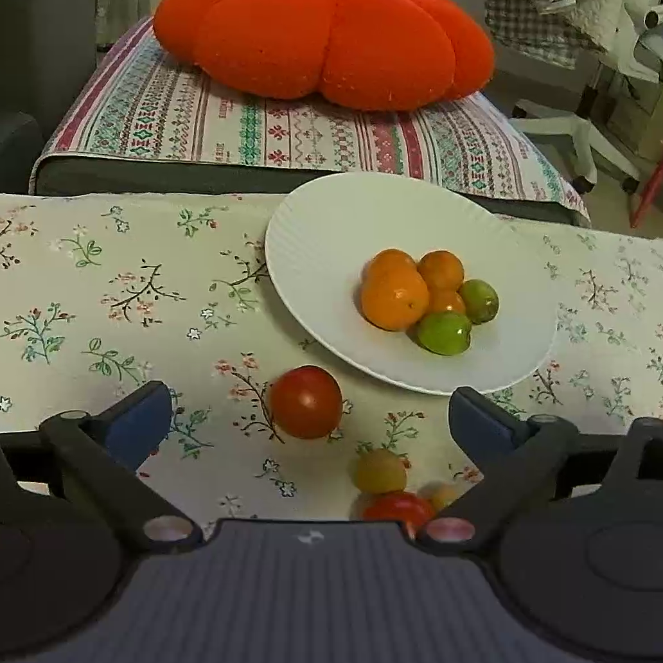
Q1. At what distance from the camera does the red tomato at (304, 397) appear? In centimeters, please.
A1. 24.6 centimeters

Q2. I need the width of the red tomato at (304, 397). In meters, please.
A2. 0.039 meters

